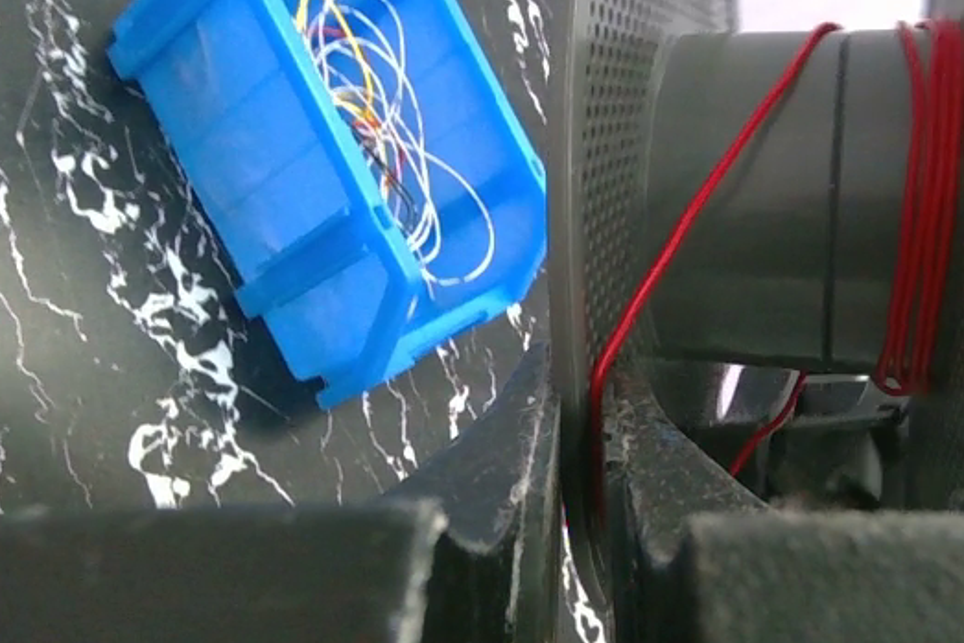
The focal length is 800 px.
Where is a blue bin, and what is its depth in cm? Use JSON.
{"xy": [207, 43], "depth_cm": 37.1}
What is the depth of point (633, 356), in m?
0.145
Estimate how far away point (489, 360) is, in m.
0.548
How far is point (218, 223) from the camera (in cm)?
40.6
